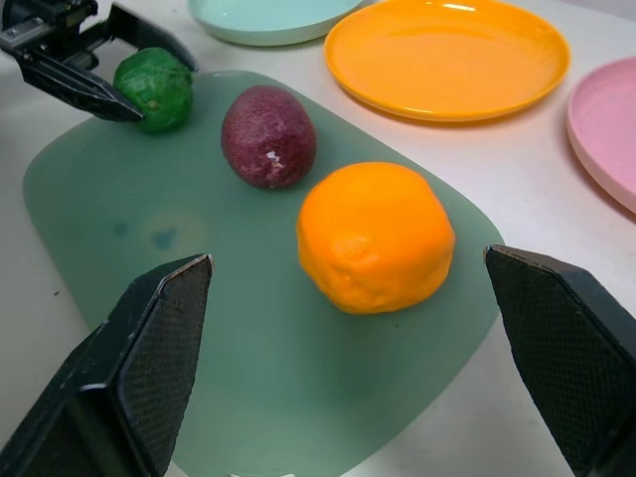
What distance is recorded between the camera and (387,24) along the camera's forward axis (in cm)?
38.2

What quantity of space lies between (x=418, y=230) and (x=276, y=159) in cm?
9.7

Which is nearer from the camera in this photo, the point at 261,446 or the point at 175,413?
the point at 175,413

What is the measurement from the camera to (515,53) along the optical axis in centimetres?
33.5

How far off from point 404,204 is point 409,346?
0.227 ft

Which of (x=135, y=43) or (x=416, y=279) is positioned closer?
(x=416, y=279)

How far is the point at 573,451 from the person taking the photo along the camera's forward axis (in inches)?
2.67

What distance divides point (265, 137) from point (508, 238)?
0.151 meters

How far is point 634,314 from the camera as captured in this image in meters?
0.191

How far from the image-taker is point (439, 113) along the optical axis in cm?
27.8

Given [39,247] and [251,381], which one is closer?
[251,381]

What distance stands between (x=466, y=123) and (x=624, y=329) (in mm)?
259

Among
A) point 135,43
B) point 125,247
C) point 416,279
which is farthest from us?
point 135,43

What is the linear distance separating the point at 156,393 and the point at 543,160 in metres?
0.276

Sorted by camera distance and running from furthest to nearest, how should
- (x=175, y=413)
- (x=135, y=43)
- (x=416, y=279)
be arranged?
(x=135, y=43) > (x=416, y=279) > (x=175, y=413)

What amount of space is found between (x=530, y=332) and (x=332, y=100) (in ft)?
0.913

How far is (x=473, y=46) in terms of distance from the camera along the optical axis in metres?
0.352

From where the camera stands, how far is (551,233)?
0.225 meters

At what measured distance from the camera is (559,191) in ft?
0.798

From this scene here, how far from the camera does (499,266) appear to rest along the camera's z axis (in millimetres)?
94

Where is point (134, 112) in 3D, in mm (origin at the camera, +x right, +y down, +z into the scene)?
(-123, -87, 269)

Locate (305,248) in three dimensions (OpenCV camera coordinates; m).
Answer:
(-0.003, 0.005, 0.174)

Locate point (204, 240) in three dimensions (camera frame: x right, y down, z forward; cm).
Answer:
(-6.6, 0.2, 23.8)
